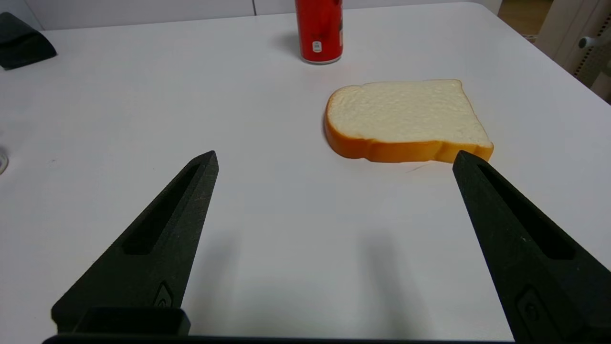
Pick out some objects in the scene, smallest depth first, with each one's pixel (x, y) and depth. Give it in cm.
1. bread slice: [434, 119]; 27.1 cm
2. red can: [320, 22]; 36.5 cm

